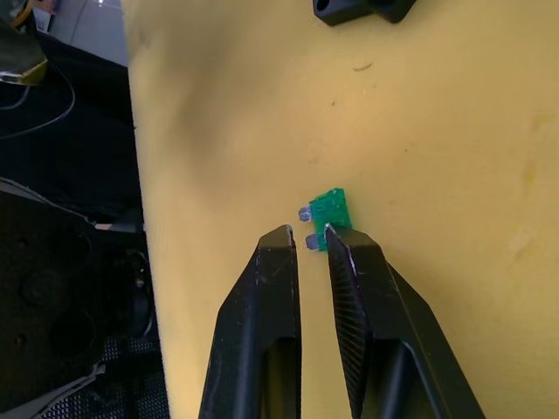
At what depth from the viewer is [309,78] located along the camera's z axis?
124mm

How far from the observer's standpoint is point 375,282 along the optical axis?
0.238ft

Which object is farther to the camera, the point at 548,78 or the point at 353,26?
the point at 353,26

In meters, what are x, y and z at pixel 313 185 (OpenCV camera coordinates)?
(0.012, -0.008, 0.119)

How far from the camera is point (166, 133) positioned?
0.674 ft

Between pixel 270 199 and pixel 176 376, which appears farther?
pixel 176 376

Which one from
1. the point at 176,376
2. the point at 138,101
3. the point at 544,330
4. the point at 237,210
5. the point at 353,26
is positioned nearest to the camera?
the point at 544,330

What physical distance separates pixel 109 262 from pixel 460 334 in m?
0.269

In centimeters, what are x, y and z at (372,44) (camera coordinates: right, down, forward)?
(2.9, -5.1, 10.5)

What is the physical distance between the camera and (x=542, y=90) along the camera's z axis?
73mm

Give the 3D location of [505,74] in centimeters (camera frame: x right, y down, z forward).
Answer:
(5.3, -3.1, 7.9)

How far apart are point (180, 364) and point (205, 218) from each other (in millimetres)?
80

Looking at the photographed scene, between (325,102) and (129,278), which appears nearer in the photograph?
(325,102)

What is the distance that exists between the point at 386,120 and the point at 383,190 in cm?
2.1

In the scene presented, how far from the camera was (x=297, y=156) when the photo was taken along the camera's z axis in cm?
12.5

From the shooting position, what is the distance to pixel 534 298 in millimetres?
72

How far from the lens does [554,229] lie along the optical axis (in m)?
0.070

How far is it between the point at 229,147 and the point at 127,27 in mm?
189

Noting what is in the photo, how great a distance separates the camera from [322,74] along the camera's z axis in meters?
0.119

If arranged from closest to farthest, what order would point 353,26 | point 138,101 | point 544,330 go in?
point 544,330
point 353,26
point 138,101

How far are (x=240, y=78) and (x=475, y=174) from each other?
10.9cm

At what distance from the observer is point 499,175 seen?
0.256 ft

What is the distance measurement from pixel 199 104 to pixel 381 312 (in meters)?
0.148
